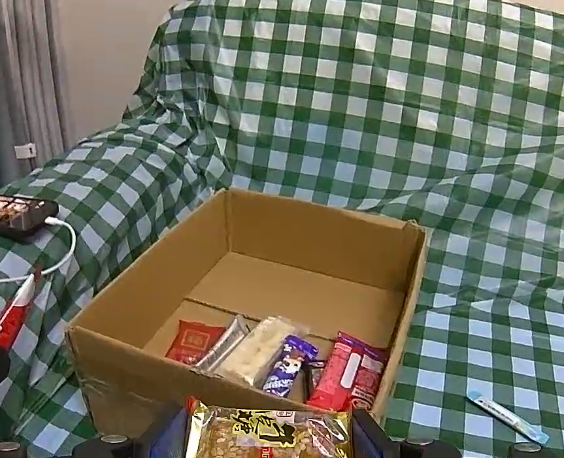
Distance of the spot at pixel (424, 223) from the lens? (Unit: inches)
28.2 inches
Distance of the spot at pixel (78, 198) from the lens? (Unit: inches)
23.5 inches
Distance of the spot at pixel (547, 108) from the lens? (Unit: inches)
28.2 inches
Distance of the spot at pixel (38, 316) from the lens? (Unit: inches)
18.9 inches
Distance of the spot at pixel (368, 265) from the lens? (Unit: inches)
25.1 inches
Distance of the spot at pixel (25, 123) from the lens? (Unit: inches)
36.4 inches
